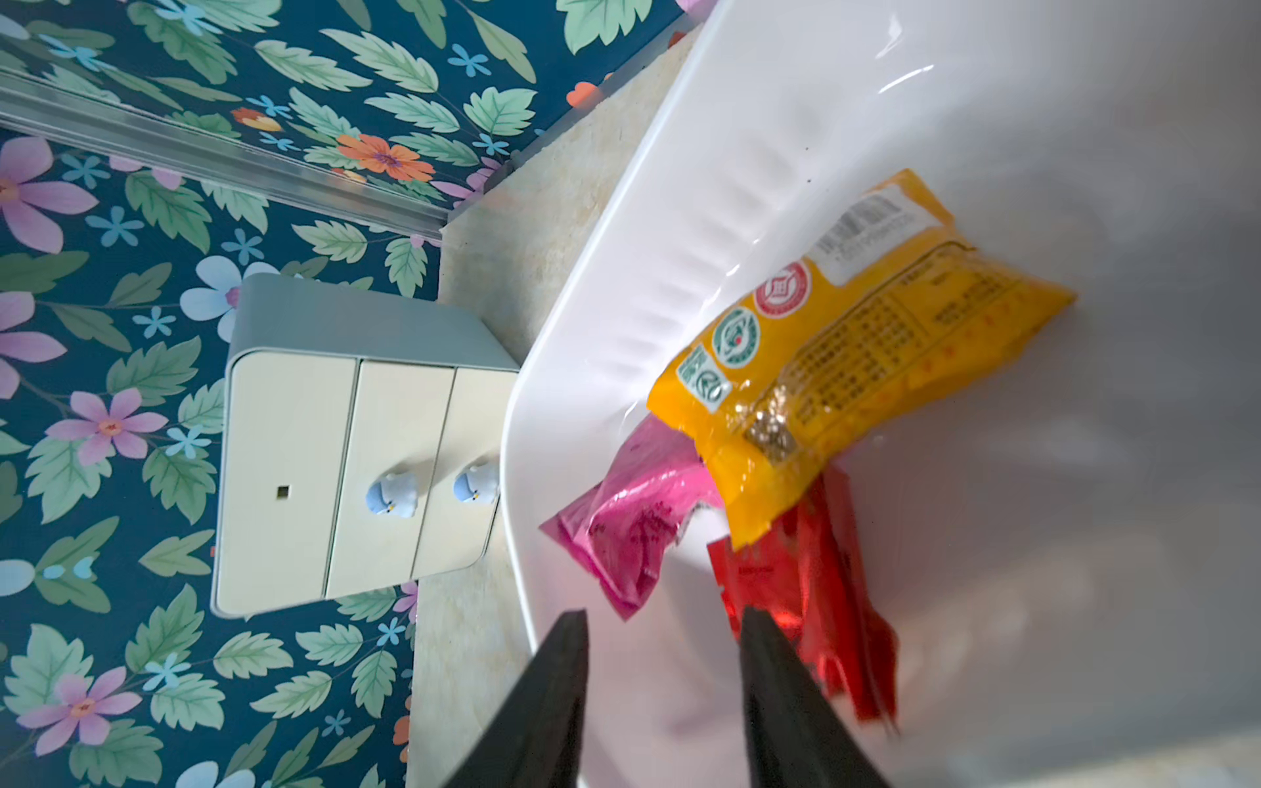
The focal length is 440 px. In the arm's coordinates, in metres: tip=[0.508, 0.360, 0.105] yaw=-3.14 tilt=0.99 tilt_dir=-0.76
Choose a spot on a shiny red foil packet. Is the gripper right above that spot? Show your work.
Shiny red foil packet: at (825, 597)
Going straight down, the gripper lands at: (780, 592)
Error right in the image ≈ 0.019 m
Error up in the image ≈ 0.004 m
Image right, in the arm's axes = (cos(yaw), sin(yaw)) = (cos(-3.14), sin(-3.14)) = (-1.000, -0.002)
Image up, in the arm's axes = (-sin(yaw), cos(yaw)) = (0.002, -1.000)
Move = error right × image right + error up × image up = 0.019 × (-1.000, -0.002) + 0.004 × (0.002, -1.000) = (-0.019, -0.004) m
Goal = tip + move = (0.508, 0.360) + (-0.019, -0.004) = (0.489, 0.356) m
Distance to move = √((-0.019)² + (-0.004)²) = 0.019 m
Lined up (within 0.02 m)? 0.019 < 0.02, so yes
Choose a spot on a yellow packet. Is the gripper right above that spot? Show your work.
Yellow packet: at (895, 316)
Going straight down, the gripper lands at: (780, 592)
Error right in the image ≈ 0.040 m
Error up in the image ≈ 0.067 m
Image right, in the arm's axes = (cos(yaw), sin(yaw)) = (cos(-3.14), sin(-3.14)) = (-1.000, -0.002)
Image up, in the arm's axes = (-sin(yaw), cos(yaw)) = (0.002, -1.000)
Move = error right × image right + error up × image up = 0.040 × (-1.000, -0.002) + 0.067 × (0.002, -1.000) = (-0.040, -0.067) m
Goal = tip + move = (0.508, 0.360) + (-0.040, -0.067) = (0.468, 0.293) m
Distance to move = √((-0.040)² + (-0.067)²) = 0.078 m
Lined up (within 0.02 m)? 0.078 ≥ 0.02, so no
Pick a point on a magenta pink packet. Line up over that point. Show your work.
Magenta pink packet: at (619, 526)
Going straight down, the gripper lands at: (780, 592)
Error right in the image ≈ -0.059 m
Error up in the image ≈ 0.012 m
Image right, in the arm's axes = (cos(yaw), sin(yaw)) = (cos(-3.14), sin(-3.14)) = (-1.000, -0.002)
Image up, in the arm's axes = (-sin(yaw), cos(yaw)) = (0.002, -1.000)
Move = error right × image right + error up × image up = -0.059 × (-1.000, -0.002) + 0.012 × (0.002, -1.000) = (0.059, -0.012) m
Goal = tip + move = (0.508, 0.360) + (0.059, -0.012) = (0.567, 0.348) m
Distance to move = √(0.059² + (-0.012)²) = 0.060 m
Lined up before the move (within 0.02 m)? 0.060 ≥ 0.02, so no
